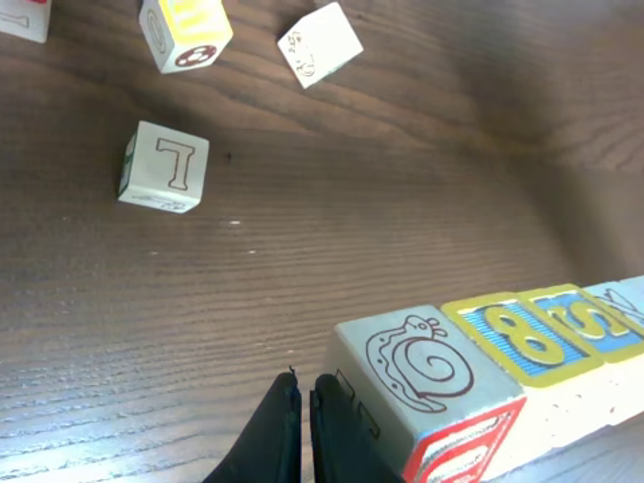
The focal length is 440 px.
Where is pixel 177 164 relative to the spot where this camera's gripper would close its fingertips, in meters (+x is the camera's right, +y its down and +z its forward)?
(-0.057, -0.067, 0.088)

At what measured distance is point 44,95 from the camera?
18.1 cm

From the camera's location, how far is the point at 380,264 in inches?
10.95

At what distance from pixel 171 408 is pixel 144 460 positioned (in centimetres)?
2.4

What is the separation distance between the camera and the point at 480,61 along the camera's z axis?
1.177 ft

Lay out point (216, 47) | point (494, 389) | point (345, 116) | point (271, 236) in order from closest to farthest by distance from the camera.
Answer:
1. point (494, 389)
2. point (216, 47)
3. point (271, 236)
4. point (345, 116)

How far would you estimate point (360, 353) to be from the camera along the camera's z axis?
3.37 inches

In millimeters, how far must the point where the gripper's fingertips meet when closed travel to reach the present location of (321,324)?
155

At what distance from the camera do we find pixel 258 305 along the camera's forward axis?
229 mm

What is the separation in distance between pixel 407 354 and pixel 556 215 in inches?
14.68

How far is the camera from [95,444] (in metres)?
0.180

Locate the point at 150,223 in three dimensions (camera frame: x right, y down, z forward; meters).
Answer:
(-0.080, -0.009, 0.201)

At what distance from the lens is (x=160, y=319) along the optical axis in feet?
0.656

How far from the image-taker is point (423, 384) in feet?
0.268

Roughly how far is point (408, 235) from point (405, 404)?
0.734ft

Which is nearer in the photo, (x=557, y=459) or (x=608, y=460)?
(x=557, y=459)

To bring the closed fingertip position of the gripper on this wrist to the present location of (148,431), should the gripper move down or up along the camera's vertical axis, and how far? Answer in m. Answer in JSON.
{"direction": "down", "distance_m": 0.052}

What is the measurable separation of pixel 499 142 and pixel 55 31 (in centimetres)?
31.6

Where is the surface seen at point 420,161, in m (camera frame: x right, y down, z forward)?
(0.069, -0.056, 0.307)

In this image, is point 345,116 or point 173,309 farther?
point 345,116

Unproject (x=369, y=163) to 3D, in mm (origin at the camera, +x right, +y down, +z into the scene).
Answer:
(30, -50, 281)

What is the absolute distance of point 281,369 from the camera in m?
0.232

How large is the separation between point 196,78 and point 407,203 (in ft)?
0.506

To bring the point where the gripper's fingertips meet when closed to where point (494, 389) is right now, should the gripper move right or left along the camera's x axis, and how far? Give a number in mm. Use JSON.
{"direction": "right", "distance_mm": 37}

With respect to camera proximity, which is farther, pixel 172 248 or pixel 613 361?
pixel 172 248

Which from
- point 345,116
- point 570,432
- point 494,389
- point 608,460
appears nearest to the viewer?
point 494,389

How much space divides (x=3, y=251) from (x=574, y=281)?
43.8 centimetres
